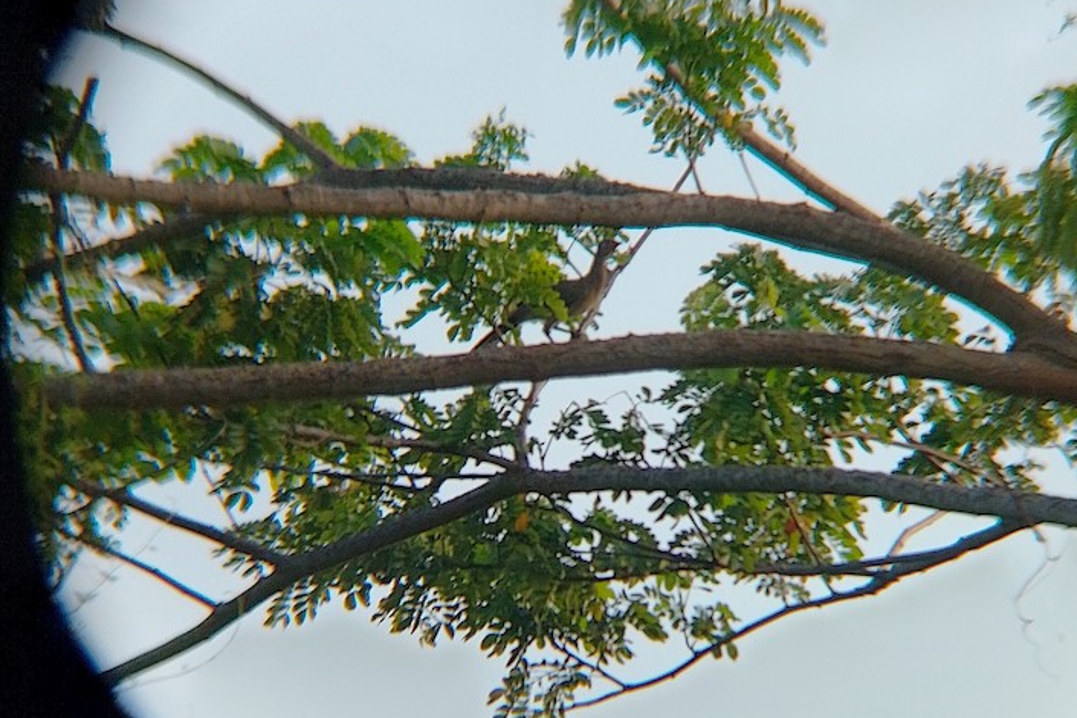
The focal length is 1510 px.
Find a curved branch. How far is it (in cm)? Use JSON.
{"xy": [730, 347], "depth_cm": 210.8}
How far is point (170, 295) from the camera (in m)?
2.285
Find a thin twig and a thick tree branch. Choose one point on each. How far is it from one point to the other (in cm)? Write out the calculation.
Thin twig: pixel (223, 92), depth ≈ 233.9 cm
Thick tree branch: pixel (688, 483), depth ≈ 227.0 cm
Difference in the image plane ≈ 93.1 cm
Depth difference = 233.9 - 227.0 = 6.9 cm
Total distance = √(difference in the image plane² + depth difference²) = √(93.1² + 6.9²) = 93.4 cm
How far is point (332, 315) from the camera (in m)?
2.361
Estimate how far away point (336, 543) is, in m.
2.338
